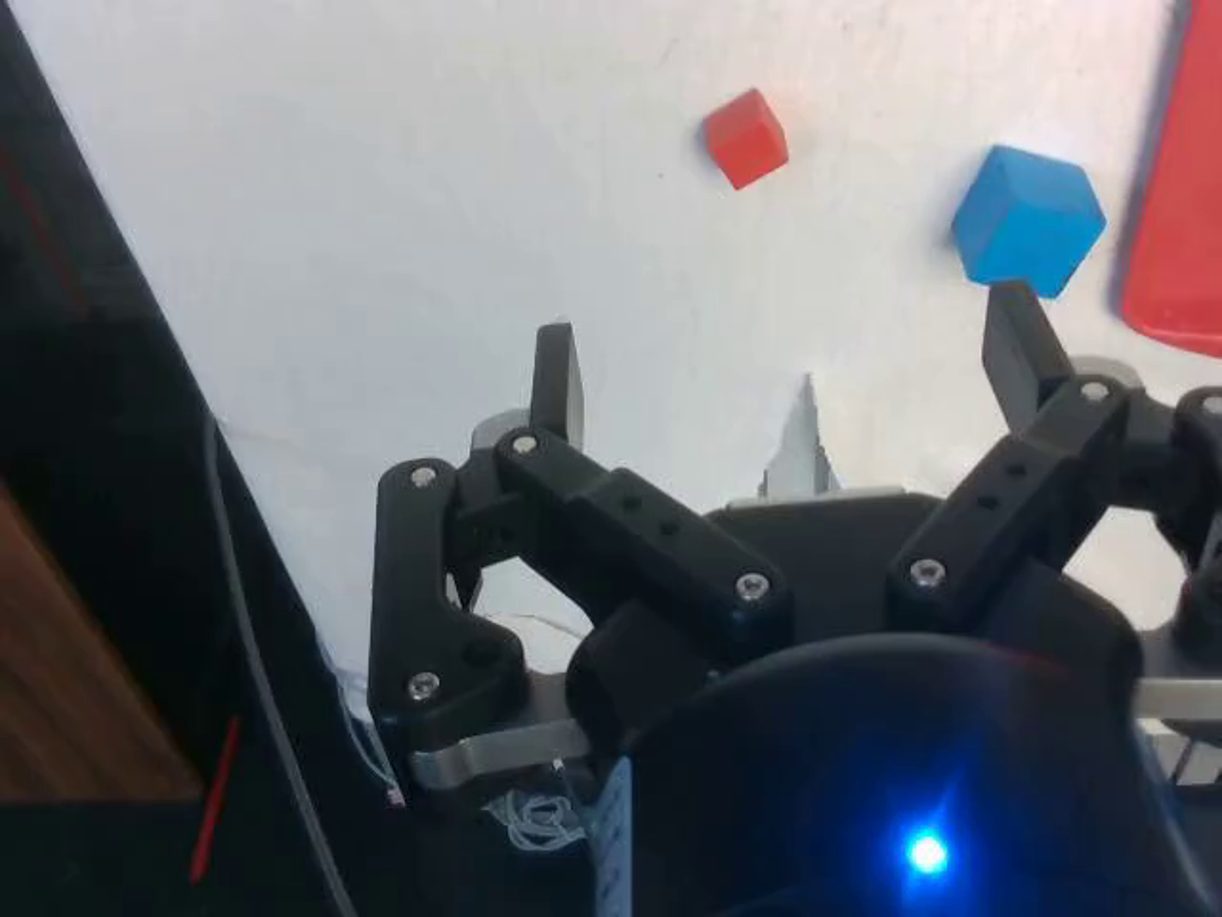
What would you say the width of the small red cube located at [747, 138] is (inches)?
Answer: 1.5 in
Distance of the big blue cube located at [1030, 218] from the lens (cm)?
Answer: 55.0 cm
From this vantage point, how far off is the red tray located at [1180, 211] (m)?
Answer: 0.602 m
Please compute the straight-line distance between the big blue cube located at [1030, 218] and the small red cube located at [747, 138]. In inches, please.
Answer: 5.4 in
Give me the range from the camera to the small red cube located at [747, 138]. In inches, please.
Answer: 21.6 in
